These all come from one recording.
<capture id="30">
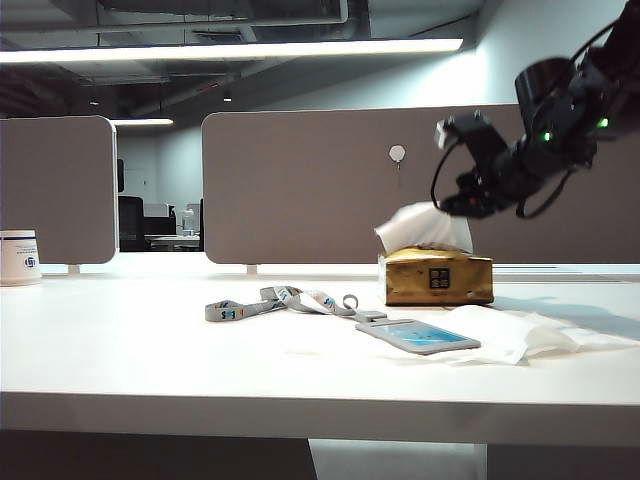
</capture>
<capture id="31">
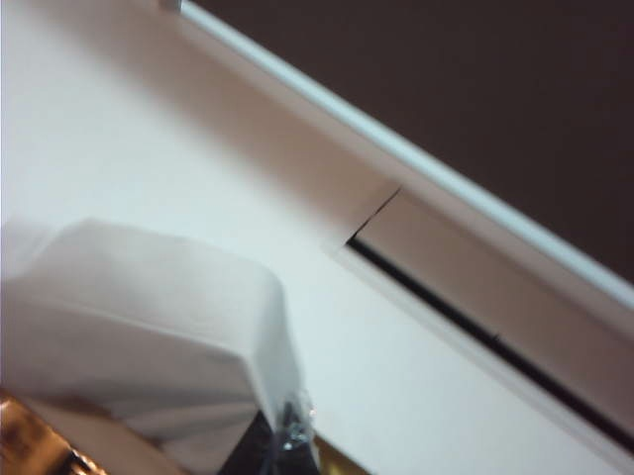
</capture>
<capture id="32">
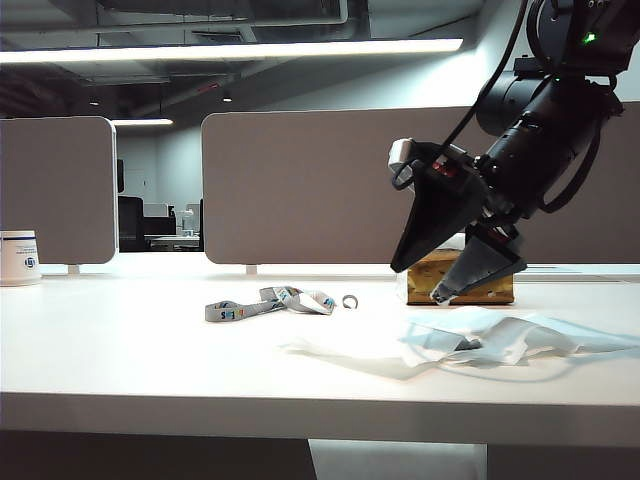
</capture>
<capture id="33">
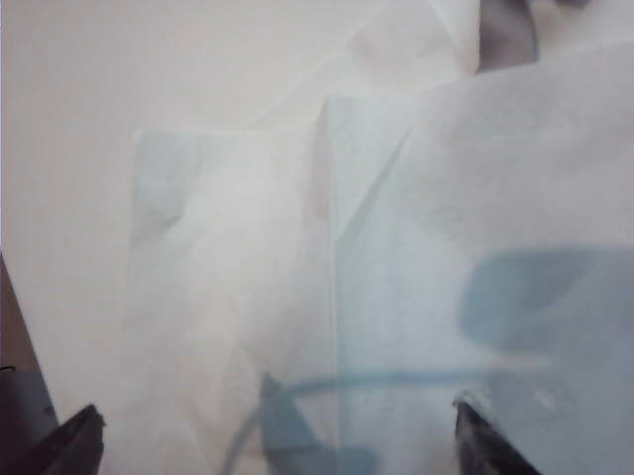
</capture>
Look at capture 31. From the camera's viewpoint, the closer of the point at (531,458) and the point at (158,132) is the point at (531,458).
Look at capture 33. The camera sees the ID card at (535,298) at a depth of 12.7 centimeters.
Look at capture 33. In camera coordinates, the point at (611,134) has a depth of 12.6 centimeters.
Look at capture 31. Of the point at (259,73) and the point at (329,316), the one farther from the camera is the point at (259,73).
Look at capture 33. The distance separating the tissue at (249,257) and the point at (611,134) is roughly 12.3 centimeters.
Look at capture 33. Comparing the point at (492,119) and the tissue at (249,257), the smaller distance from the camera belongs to the point at (492,119).
